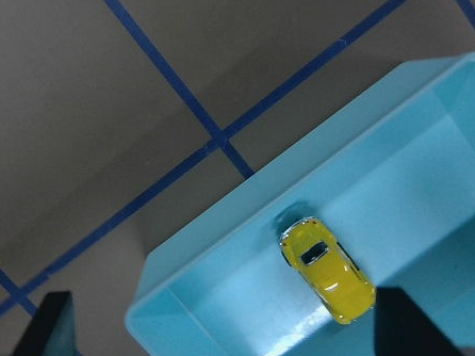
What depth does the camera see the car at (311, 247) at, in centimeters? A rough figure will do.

43 cm

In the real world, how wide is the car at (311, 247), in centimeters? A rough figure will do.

4 cm

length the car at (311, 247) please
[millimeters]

103 mm

